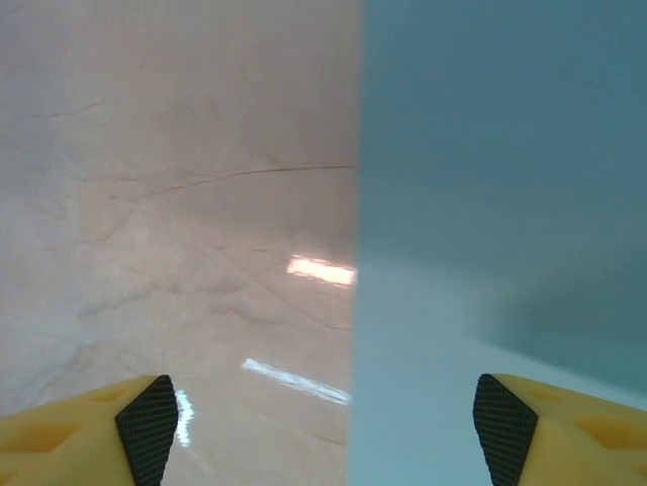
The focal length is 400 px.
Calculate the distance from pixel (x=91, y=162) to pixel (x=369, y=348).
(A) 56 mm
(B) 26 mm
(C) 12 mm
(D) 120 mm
(D) 120 mm
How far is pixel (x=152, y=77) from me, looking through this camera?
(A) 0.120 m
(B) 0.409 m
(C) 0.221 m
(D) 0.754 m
(A) 0.120 m
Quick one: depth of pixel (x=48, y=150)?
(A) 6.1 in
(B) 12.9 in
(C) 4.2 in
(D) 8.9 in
(A) 6.1 in
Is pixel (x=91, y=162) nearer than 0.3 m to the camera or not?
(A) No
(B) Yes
(B) Yes
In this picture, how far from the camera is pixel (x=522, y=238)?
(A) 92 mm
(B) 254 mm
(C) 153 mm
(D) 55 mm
(A) 92 mm
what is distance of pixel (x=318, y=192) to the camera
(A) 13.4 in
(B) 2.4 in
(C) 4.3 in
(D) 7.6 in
(C) 4.3 in
